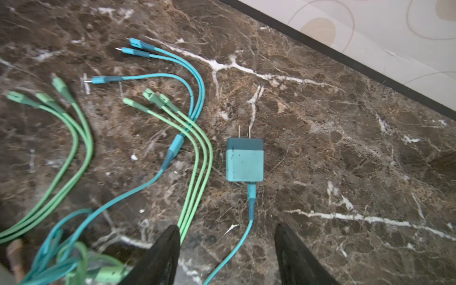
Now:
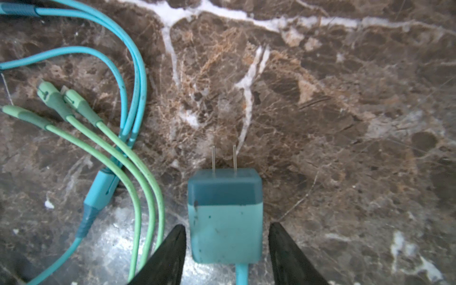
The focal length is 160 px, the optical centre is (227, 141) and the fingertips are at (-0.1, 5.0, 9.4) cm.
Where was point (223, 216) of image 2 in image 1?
[245, 154]
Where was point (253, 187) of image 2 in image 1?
[259, 142]
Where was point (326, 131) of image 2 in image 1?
[291, 127]
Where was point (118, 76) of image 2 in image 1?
[190, 89]
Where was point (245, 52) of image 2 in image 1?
[252, 87]
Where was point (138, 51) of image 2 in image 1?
[202, 80]
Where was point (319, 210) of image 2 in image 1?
[289, 167]
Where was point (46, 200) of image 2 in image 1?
[132, 154]
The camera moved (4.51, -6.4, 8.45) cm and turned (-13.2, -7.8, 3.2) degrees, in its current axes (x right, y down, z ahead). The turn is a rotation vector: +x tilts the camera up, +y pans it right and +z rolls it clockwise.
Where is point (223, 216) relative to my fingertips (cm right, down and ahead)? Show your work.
In image 1: (245, 154)
Lens distortion: small
Corrected for the turn = (245, 154) rotated by (13.2, 7.8, -3.2) degrees = (268, 115)
Disparity in y = 115 − 216 = -101 px
Pixels from centre = 115 − 141 = -26 px
Depth = (focal length × move down − pixels from centre × move ahead) ÷ disparity = (160 × (-6.4) − (-26) × 8.45) ÷ (-101) = (-1024 − (-219.7)) ÷ (-101) = -804.3 ÷ (-101) = 8.0 cm
Right of the camera ≈ -0.2 cm
Down from the camera ≈ 3.5 cm
Offset = (right, down, depth) − fingertips = (-0.2, 3.5, 8.0) − (-0.1, 5.0, 9.4) = (-0.1, -1.5, -1.4) cm
Between the fingers? no
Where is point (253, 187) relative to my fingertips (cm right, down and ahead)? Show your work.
In image 1: (259, 142)
Lens distortion: small
Corrected for the turn = (259, 142) rotated by (13.2, 7.8, -3.2) degrees = (283, 101)
Disparity in y = 101 − 187 = -86 px
Pixels from centre = 101 − 141 = -40 px
Depth = (focal length × move down − pixels from centre × move ahead) ÷ disparity = (160 × (-6.4) − (-40) × 8.45) ÷ (-86) = (-1024 − (-338)) ÷ (-86) = -686 ÷ (-86) = 8.0 cm
Right of the camera ≈ 1.3 cm
Down from the camera ≈ 2.1 cm
Offset = (right, down, depth) − fingertips = (1.3, 2.1, 8.0) − (-0.1, 5.0, 9.4) = (1.4, -2.9, -1.4) cm
Between the fingers? no
